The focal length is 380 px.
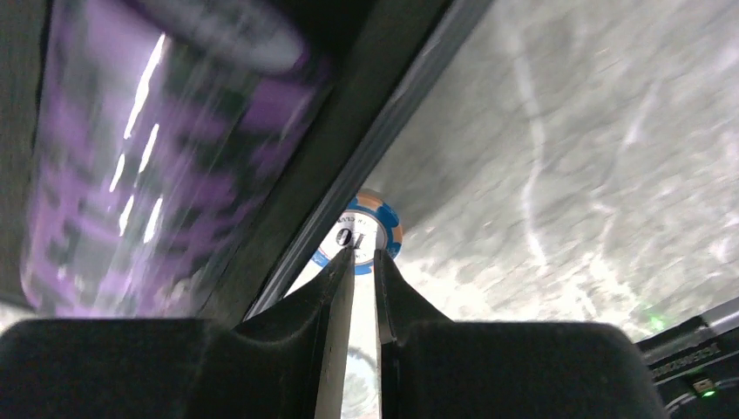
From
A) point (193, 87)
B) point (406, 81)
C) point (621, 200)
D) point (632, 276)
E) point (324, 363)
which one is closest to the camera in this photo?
point (324, 363)

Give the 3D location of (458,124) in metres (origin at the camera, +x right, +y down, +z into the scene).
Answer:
(0.027, -0.027, 0.122)

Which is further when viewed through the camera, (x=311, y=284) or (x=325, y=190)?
(x=325, y=190)

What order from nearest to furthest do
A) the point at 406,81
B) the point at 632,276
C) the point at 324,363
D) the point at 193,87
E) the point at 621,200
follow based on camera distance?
the point at 324,363 → the point at 193,87 → the point at 406,81 → the point at 621,200 → the point at 632,276

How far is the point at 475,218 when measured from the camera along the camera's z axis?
144mm

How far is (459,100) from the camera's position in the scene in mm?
118

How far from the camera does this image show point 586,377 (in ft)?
0.099

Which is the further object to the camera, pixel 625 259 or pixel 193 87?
pixel 625 259

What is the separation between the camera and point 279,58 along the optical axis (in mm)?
101

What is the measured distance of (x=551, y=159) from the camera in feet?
0.424

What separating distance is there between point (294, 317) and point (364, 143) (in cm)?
6.8

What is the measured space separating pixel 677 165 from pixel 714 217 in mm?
33

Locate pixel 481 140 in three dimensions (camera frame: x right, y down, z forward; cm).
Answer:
(3.5, -2.2, 12.5)

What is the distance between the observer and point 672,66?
0.364 ft

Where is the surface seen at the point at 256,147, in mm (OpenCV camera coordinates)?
(-36, -18, 114)

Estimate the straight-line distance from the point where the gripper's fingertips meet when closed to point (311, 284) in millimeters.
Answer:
49

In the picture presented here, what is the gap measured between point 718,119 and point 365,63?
0.375 ft

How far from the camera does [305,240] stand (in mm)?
149

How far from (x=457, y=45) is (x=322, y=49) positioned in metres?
0.039

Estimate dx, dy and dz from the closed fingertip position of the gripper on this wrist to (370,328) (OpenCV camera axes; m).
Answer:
(0.003, 0.039, 0.032)

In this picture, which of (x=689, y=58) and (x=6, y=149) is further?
(x=6, y=149)

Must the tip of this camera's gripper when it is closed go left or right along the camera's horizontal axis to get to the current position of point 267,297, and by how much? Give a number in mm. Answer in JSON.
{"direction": "left", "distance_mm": 41}

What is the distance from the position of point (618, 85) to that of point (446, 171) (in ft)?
0.190

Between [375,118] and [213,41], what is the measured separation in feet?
0.169

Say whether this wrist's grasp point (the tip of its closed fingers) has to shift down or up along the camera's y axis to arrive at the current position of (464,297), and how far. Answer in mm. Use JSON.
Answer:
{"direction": "down", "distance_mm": 21}

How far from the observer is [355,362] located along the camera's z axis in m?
0.195

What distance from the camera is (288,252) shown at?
0.501ft
